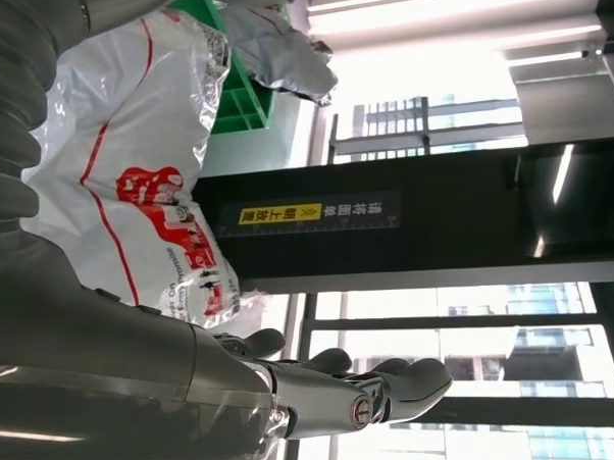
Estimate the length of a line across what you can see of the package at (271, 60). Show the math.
Real size ≈ 9.9 cm
Edges: (255, 80), (297, 30)
Apparent size = √((297 − 255)² + (80 − 30)²) = 65 px
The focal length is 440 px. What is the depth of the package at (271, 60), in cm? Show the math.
Depth = focal length × real size ÷ apparent size = 440 × 9.9 ÷ 65 = 67.0 cm
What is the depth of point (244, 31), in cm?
63.6
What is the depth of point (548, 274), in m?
0.399
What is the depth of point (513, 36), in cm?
392.5
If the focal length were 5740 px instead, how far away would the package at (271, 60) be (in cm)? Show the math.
Depth = focal length × real size ÷ apparent size = 5740 × 9.9 ÷ 65 = 874.2 cm
